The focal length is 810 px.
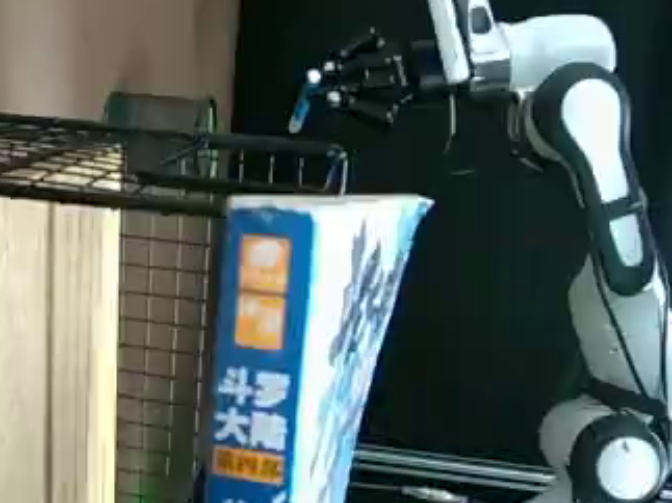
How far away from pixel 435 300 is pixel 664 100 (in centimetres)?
50.4

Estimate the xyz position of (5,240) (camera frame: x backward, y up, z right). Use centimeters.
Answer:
(-23.0, 0.3, -9.6)

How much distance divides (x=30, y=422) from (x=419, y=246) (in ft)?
3.989

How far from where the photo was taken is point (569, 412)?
33.13 inches

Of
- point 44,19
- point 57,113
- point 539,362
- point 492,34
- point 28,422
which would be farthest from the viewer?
point 539,362

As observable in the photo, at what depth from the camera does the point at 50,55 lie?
0.632 meters

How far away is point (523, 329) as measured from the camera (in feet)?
4.850

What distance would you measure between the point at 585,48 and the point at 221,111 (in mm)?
735

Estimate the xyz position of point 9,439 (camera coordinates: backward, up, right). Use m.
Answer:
(-0.247, -0.059, -0.103)

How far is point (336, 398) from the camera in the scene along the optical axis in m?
0.164

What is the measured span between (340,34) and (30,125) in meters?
1.083

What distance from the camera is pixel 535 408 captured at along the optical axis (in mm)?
1514

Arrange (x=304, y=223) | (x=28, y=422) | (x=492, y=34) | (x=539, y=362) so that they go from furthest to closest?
(x=539, y=362), (x=492, y=34), (x=28, y=422), (x=304, y=223)

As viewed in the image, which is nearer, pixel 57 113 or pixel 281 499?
pixel 281 499

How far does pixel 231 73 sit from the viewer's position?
1.371m

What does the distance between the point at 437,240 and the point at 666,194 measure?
1.280 ft

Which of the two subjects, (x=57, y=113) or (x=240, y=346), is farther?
(x=57, y=113)

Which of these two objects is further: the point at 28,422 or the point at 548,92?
the point at 548,92

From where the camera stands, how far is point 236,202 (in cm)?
11.6

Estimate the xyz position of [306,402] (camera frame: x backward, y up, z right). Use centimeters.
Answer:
(-12.7, -2.4, -0.5)

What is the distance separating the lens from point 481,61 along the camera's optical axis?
69.3cm

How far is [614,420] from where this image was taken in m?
0.794

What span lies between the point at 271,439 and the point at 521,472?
149.5 cm
